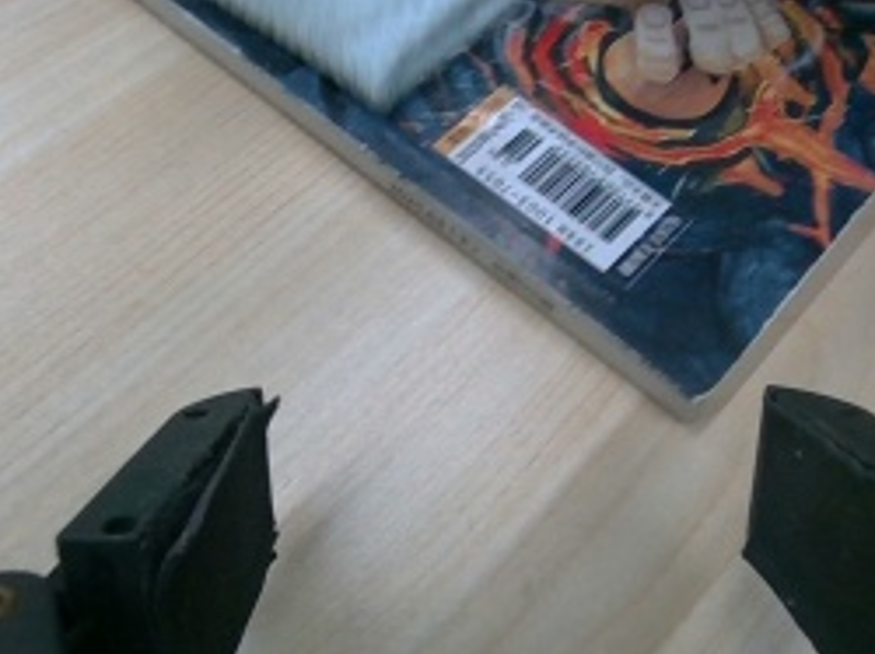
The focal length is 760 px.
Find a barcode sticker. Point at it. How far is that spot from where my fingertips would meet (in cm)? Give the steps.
Where the fingertips would meet: pixel (519, 432), depth ≈ 11.4 cm
Barcode sticker: pixel (512, 148), depth ≈ 13.7 cm
Forward = object depth - fingertip depth = 13.7 - 11.4 = 2.3 cm
Right of the fingertips ≈ 0.1 cm
Down from the fingertips ≈ -5.0 cm
Distance = √(forward² + right² + down²) = √(2.3² + 0.1² + (-5.0)²) = 5.5 cm
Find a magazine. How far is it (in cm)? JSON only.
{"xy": [649, 190], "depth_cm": 13.4}
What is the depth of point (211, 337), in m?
0.128
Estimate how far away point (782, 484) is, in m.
0.087
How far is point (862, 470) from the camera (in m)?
0.073
